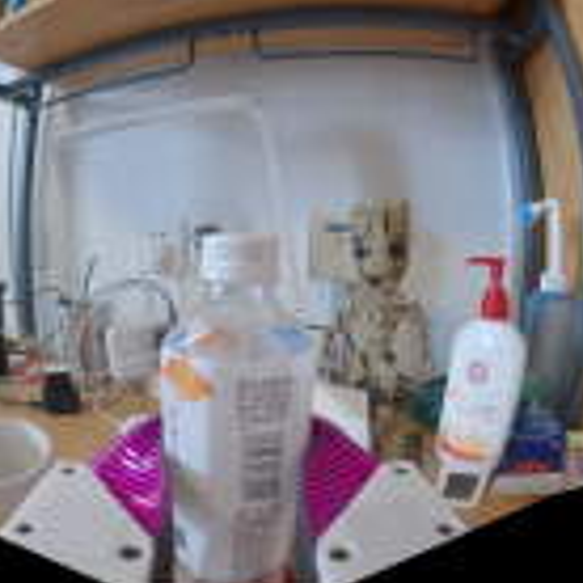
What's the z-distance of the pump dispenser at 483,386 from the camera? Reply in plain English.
The z-distance from the camera to the pump dispenser at 483,386 is 27.4 cm.

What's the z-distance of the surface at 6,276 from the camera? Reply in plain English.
The z-distance from the camera to the surface at 6,276 is 61.4 cm.

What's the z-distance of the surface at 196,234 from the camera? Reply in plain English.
The z-distance from the camera to the surface at 196,234 is 52.9 cm.

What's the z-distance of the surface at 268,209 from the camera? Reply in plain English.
The z-distance from the camera to the surface at 268,209 is 51.5 cm.

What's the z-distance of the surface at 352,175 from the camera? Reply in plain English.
The z-distance from the camera to the surface at 352,175 is 49.7 cm.

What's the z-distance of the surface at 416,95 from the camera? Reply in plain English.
The z-distance from the camera to the surface at 416,95 is 46.8 cm.

